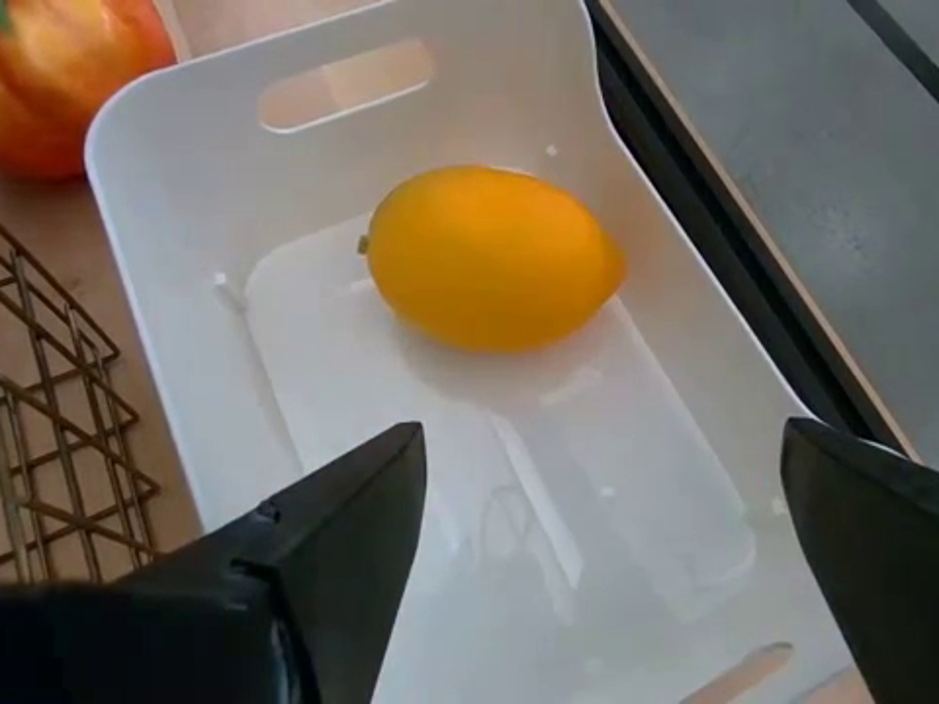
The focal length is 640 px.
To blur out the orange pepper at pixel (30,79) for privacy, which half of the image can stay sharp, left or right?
right

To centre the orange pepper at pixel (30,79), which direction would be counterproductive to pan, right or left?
right

